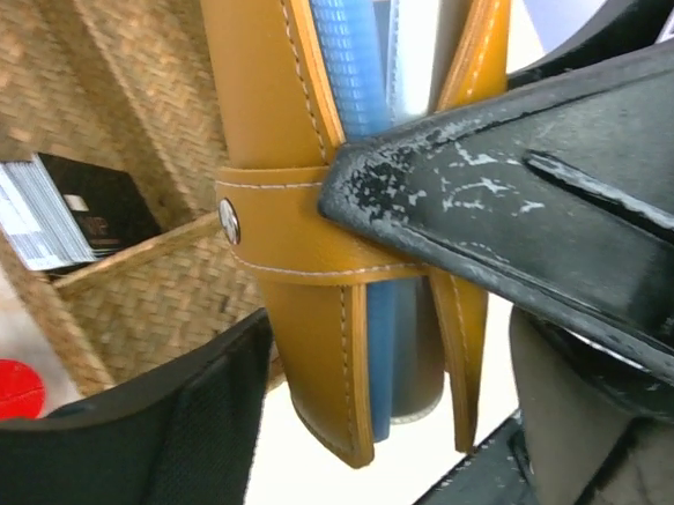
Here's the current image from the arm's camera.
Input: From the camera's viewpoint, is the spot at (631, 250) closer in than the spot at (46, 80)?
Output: yes
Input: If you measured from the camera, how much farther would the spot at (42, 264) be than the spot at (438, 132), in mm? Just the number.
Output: 162
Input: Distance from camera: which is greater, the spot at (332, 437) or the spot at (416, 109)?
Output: spot at (332, 437)
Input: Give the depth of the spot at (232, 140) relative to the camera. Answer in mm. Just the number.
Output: 100
